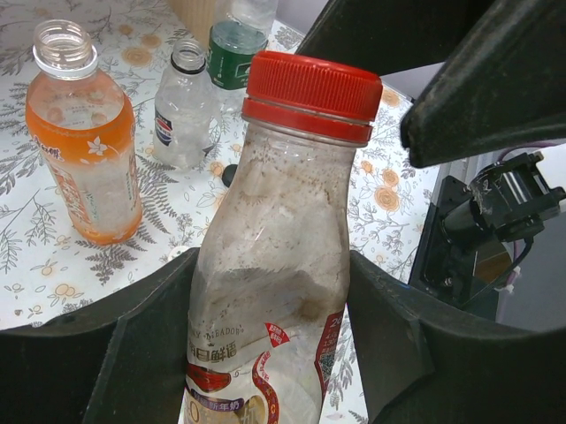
how wide is the orange bottle, more than 3 centimetres? (Y/N)
Answer:
Y.
Do you know how wide the red cap is?
Answer:
The true width of the red cap is 1.8 centimetres.
The red cap length?
Answer:
The actual length of the red cap is close to 3.7 centimetres.
What is the Euclidean distance between the red cap located at (329,99) and the dark-blue label located at (164,127)?
Answer:
The real-world distance between the red cap located at (329,99) and the dark-blue label located at (164,127) is approximately 29.9 centimetres.
What distance separates the orange bottle from the camera?
Answer:
The scene depth at the orange bottle is 20.3 centimetres.
